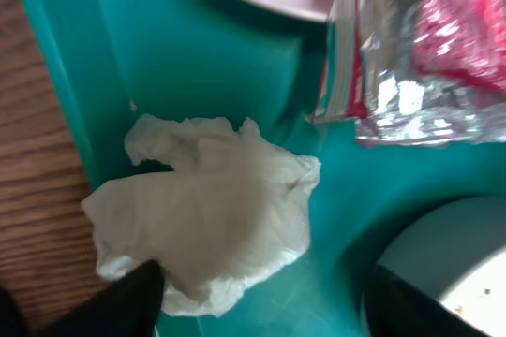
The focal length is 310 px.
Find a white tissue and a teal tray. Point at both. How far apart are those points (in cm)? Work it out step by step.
White tissue: at (211, 216), depth ~ 8.8 cm
Teal tray: at (194, 57), depth ~ 10.8 cm
Offset across the image ~ 5.4 cm
Depth offset = 10.8 - 8.8 = 2.0 cm
Distance = sqrt(offset across the image**2 + depth offset**2) = sqrt(5.4**2 + 2.0**2) = 5.8 cm
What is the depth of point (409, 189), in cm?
12.9
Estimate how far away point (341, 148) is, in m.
0.121
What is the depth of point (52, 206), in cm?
11.9
